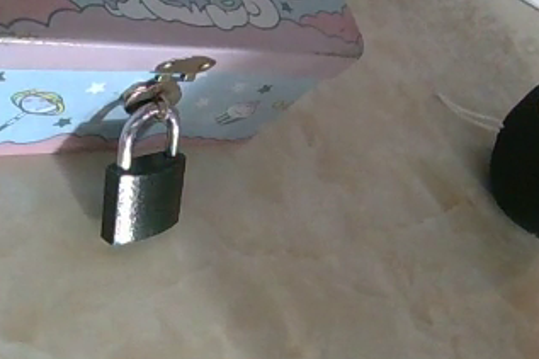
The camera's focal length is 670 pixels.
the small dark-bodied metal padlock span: 0.05 m.
